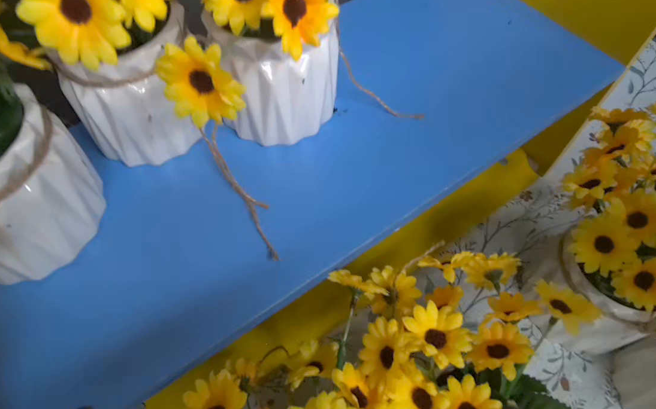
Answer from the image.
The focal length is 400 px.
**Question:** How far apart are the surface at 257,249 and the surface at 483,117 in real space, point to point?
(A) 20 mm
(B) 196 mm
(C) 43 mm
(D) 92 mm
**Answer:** B

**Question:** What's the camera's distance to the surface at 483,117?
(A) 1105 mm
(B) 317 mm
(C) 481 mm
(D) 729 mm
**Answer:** B

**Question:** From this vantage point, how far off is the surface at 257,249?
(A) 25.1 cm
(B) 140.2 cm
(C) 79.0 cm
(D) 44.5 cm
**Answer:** A

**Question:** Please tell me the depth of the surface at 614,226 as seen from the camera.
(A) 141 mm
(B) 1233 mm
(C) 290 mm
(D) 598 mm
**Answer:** C

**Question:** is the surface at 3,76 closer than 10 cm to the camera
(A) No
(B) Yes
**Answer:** A

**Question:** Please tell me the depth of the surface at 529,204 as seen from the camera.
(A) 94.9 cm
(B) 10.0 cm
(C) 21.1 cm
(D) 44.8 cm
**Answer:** D

